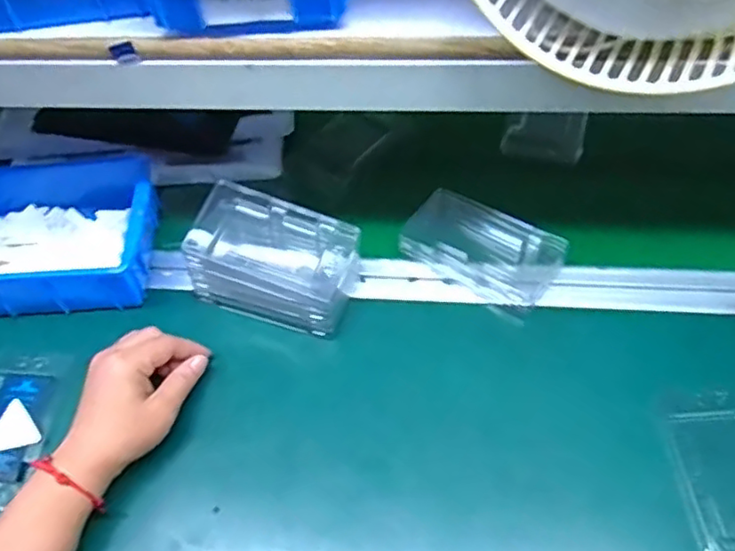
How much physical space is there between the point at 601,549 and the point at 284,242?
0.334m

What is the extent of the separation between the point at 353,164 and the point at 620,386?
0.321m

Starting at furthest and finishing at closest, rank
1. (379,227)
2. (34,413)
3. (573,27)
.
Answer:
1. (379,227)
2. (34,413)
3. (573,27)

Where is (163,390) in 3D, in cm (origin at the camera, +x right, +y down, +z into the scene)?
(-15.4, 8.6, 47.2)

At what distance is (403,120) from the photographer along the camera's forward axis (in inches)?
25.07

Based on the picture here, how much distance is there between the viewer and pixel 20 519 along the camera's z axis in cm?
41.1

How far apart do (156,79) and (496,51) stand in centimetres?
22.4

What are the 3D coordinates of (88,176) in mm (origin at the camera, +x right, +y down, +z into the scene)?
(-275, -98, 615)

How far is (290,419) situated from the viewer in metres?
0.506

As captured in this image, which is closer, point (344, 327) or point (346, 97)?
point (346, 97)

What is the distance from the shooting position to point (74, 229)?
1.960 feet

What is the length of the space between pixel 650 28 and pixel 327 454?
1.165 feet

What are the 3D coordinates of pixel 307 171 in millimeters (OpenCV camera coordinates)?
(-62, -106, 649)

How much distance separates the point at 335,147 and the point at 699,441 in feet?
1.347

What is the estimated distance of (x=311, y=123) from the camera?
2.184 feet

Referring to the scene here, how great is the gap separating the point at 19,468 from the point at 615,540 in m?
0.436

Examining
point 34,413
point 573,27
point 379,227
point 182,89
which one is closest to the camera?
point 573,27

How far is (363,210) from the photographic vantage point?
0.630 meters

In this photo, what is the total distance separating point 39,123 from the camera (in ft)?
2.172

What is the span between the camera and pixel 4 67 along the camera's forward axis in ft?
1.387

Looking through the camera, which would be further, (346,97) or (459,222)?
(459,222)

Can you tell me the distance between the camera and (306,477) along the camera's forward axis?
48.2 cm

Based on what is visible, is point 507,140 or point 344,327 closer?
point 344,327
